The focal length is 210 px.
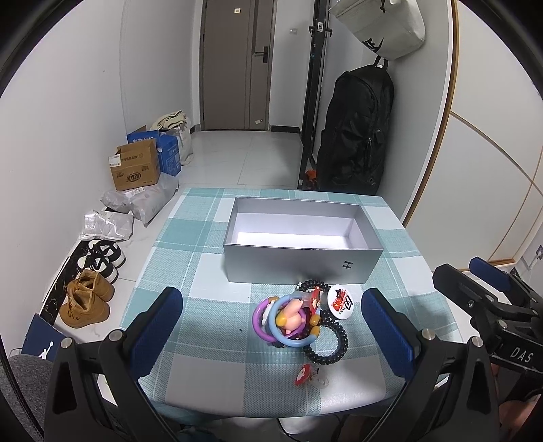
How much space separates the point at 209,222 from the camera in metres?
0.335

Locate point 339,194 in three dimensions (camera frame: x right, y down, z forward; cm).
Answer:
(14.7, -8.0, 43.0)

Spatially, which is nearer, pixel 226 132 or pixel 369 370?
pixel 369 370

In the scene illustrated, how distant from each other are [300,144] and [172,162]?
1327 mm

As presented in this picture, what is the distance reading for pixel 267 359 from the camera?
17.8 cm

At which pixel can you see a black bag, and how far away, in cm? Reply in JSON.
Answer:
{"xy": [356, 129], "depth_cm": 46.4}

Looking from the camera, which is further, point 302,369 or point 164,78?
point 164,78

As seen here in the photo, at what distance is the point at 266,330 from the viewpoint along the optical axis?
0.203 meters

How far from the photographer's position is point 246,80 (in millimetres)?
1926

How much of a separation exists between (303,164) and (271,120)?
4.795ft

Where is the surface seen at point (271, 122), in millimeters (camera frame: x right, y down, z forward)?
(5, -1323, 2284)

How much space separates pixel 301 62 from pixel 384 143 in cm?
209.6

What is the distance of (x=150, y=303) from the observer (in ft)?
0.688

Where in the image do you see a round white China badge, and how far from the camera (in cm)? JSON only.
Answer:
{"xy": [341, 303], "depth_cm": 21.7}

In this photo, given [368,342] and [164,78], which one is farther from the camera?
[164,78]

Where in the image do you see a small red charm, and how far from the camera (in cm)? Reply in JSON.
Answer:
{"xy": [304, 374], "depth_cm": 15.3}

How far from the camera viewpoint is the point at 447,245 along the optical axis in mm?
547

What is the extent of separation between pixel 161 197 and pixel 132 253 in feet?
1.189

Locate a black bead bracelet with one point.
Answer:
(331, 345)

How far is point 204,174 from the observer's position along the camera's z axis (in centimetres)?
137.7

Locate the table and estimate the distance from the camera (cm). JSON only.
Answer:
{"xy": [204, 340], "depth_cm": 18.7}

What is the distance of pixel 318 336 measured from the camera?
198 mm
